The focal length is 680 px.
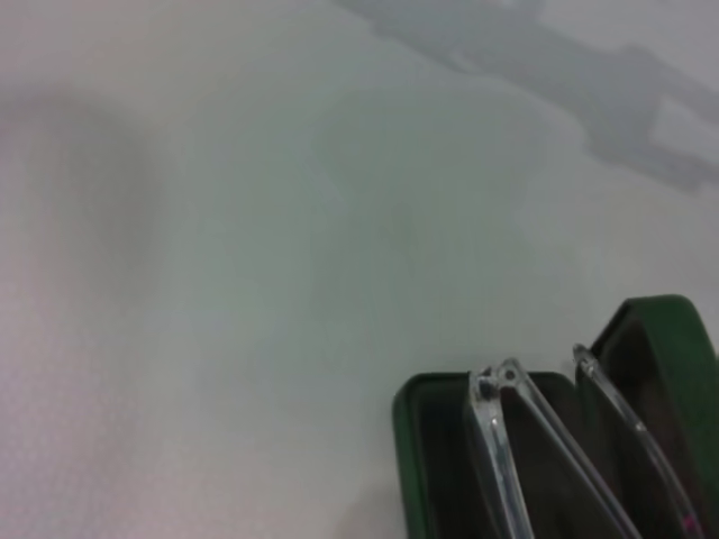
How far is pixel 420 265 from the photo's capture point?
251 mm

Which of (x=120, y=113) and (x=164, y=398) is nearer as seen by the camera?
(x=164, y=398)

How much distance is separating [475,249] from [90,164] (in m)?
0.142

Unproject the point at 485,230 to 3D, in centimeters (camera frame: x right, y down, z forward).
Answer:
(4.7, -1.6, 26.9)

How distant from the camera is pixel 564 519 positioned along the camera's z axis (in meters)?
0.195

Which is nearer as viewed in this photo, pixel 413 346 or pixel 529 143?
pixel 413 346

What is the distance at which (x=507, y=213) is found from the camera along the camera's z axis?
0.277m

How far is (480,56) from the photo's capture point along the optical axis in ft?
1.065

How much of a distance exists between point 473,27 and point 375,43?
0.057m

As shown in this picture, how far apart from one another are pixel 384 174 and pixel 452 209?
3.0 centimetres

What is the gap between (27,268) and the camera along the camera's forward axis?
0.208 metres

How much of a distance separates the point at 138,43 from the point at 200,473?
0.171m

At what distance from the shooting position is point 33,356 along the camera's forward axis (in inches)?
7.69

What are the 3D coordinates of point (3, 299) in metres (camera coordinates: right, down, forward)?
(-0.107, 0.008, 0.202)

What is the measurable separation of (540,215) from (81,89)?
18.4cm

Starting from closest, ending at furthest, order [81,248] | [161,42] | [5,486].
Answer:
[5,486]
[81,248]
[161,42]

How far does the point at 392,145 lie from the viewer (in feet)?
0.916

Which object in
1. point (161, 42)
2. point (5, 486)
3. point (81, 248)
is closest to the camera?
point (5, 486)

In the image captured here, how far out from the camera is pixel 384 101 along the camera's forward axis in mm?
291

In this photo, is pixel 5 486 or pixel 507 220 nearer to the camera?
pixel 5 486

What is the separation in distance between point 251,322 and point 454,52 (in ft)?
0.576

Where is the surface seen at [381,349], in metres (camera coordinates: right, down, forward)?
(0.005, 0.026, 0.228)

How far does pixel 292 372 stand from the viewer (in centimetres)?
21.5
